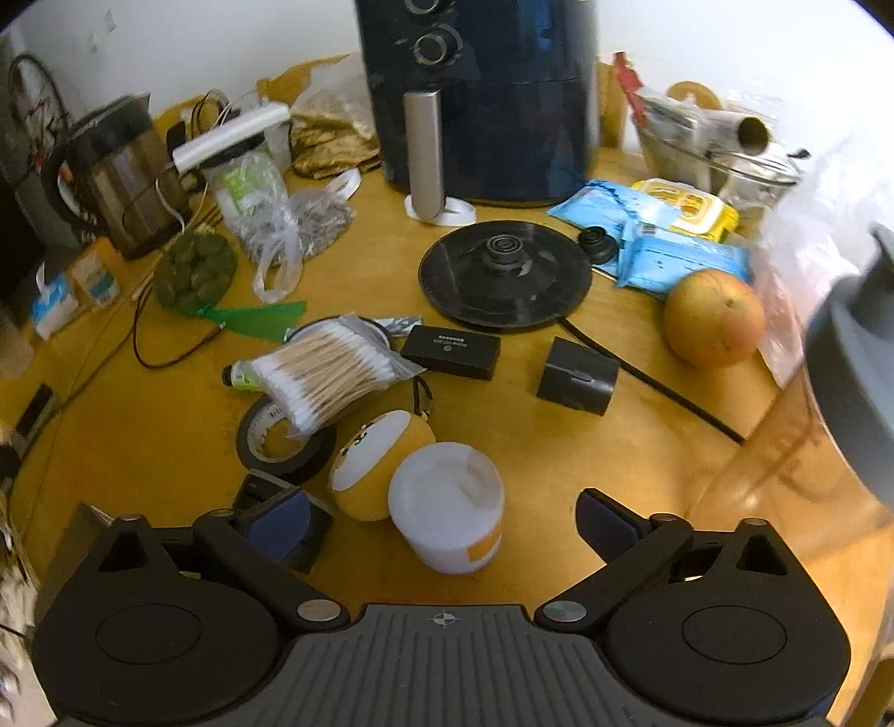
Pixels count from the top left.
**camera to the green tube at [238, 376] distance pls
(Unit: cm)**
30.1 centimetres

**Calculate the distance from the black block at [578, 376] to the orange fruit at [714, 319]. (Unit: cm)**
10.8 centimetres

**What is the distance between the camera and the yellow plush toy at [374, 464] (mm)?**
212 millimetres

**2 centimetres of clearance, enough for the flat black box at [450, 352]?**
no

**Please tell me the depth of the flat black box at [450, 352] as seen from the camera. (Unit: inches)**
11.8 inches

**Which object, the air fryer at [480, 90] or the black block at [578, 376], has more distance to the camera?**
the air fryer

